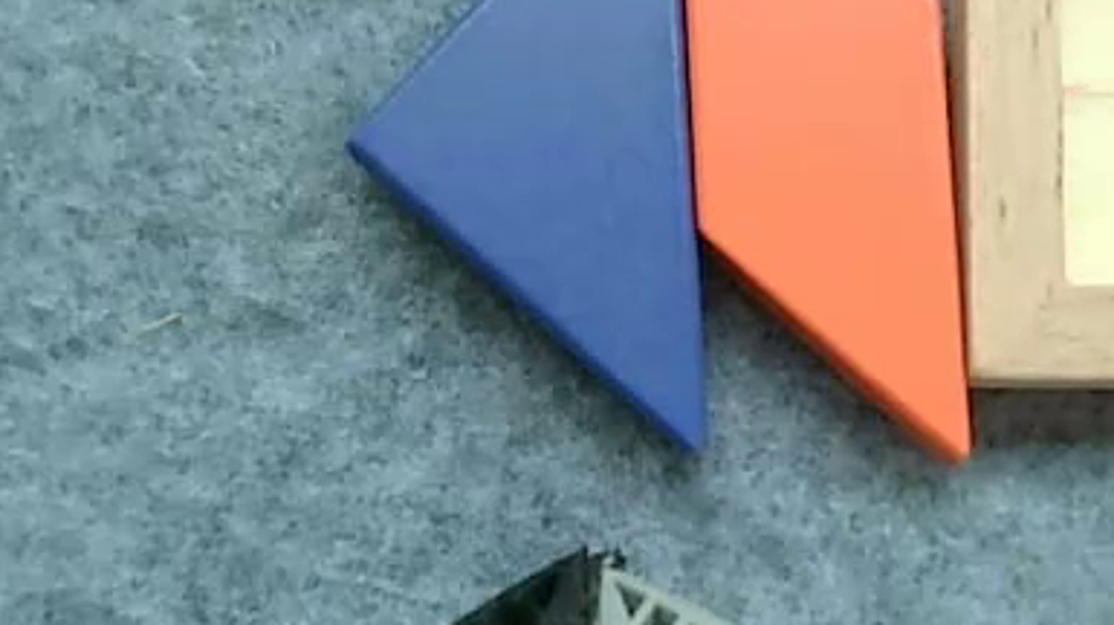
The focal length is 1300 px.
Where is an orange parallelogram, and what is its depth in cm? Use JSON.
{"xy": [814, 10], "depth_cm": 12.8}
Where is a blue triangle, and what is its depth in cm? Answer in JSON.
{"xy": [536, 134], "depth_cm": 12.7}
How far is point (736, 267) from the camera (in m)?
0.127
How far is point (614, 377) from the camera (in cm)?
12.5
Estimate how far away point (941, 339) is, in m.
0.126
